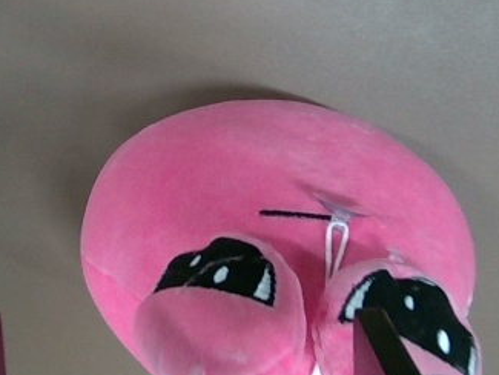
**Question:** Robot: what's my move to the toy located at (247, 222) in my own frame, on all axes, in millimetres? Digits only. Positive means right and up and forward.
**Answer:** [22, 10, 57]

